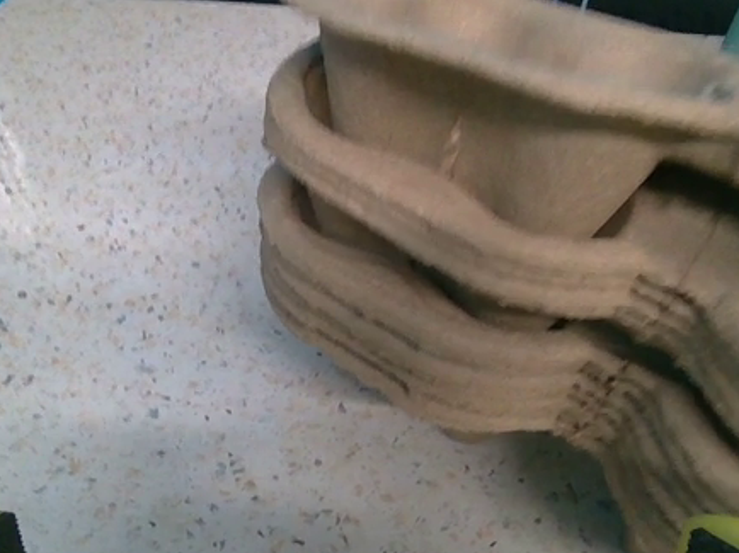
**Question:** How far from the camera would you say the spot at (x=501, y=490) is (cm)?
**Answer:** 19.5 cm

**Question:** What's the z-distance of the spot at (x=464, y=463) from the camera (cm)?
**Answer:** 20.1 cm

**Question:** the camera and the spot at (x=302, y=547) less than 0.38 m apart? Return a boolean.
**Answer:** true

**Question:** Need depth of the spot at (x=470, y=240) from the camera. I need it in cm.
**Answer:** 12.9 cm

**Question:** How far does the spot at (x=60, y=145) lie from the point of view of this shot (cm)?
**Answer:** 30.8 cm

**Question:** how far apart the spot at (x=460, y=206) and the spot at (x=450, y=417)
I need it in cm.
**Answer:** 5.3 cm

